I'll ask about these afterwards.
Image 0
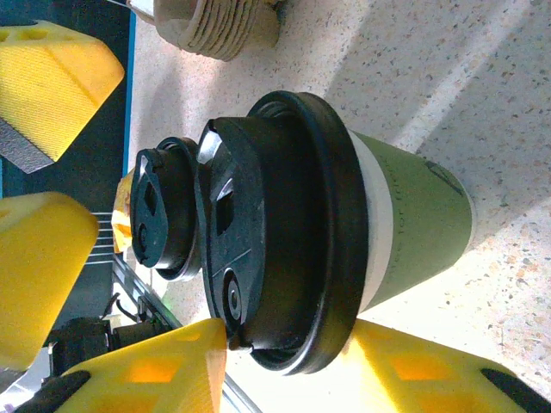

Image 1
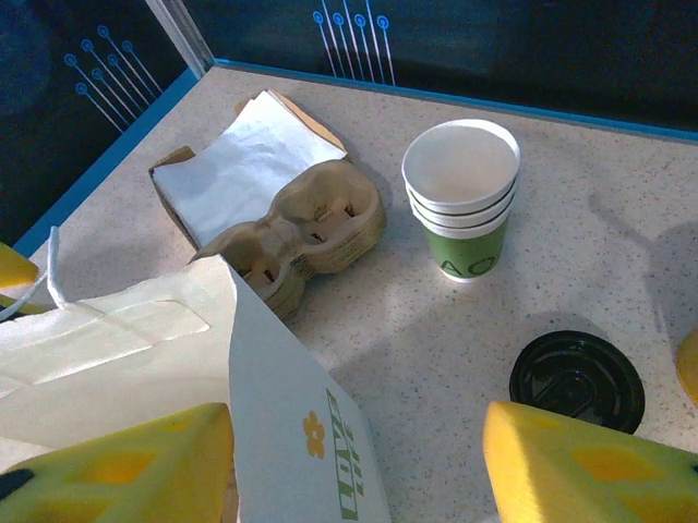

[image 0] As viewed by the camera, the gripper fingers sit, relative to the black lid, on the right.
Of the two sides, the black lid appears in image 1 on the right.
